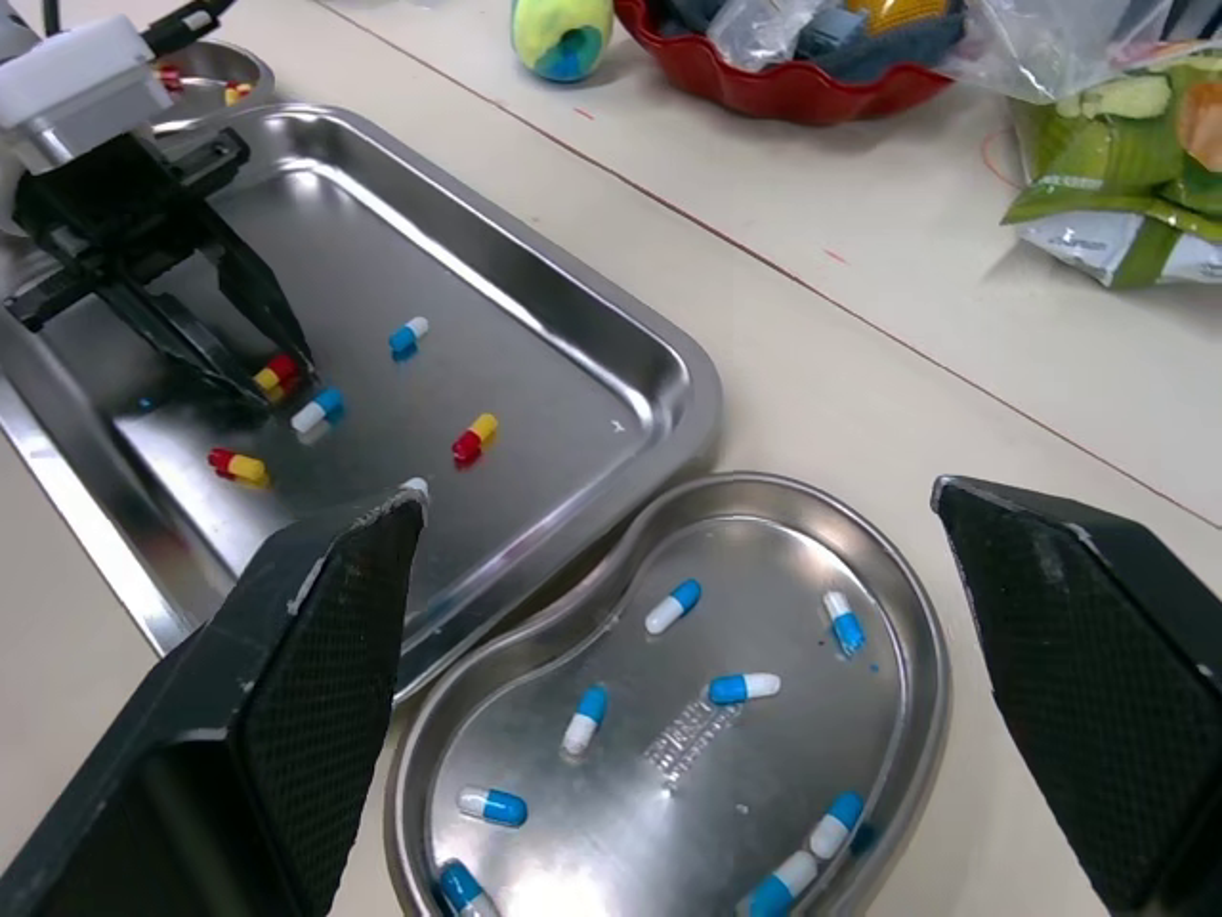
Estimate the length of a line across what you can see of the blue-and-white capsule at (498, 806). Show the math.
Real size ≈ 1.9 cm
Endpoints: (458, 796), (526, 814)
Size in the image = √((526 − 458)² + (814 − 796)²) = 70 px
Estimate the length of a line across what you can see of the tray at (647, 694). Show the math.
Real size ≈ 14.8 cm
Endpoints: (430, 694), (948, 694)
Size in the image = 948 − 430 = 518 px
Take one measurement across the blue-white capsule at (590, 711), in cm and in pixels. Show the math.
Real size ≈ 2.1 cm
Endpoints: (569, 754), (602, 687)
Size in the image = √((602 − 569)² + (754 − 687)²) = 75 px
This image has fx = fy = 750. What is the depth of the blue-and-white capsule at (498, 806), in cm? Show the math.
Depth = focal length × real size ÷ size in the image = 750 × 1.9 ÷ 70 = 20.4 cm
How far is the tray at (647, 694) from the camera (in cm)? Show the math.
Depth = focal length × real size ÷ size in the image = 750 × 14.8 ÷ 518 = 21.4 cm
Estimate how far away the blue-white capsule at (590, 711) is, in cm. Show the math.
Depth = focal length × real size ÷ size in the image = 750 × 2.1 ÷ 75 = 21.0 cm
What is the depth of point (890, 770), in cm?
20.7
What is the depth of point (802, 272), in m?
0.360
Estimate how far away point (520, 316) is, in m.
0.333
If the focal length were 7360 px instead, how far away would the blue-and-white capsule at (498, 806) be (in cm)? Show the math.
Depth = focal length × real size ÷ size in the image = 7360 × 1.9 ÷ 70 = 199.8 cm
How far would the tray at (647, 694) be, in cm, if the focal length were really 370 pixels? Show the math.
Depth = focal length × real size ÷ size in the image = 370 × 14.8 ÷ 518 = 10.6 cm
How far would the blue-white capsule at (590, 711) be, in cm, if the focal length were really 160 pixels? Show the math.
Depth = focal length × real size ÷ size in the image = 160 × 2.1 ÷ 75 = 4.5 cm
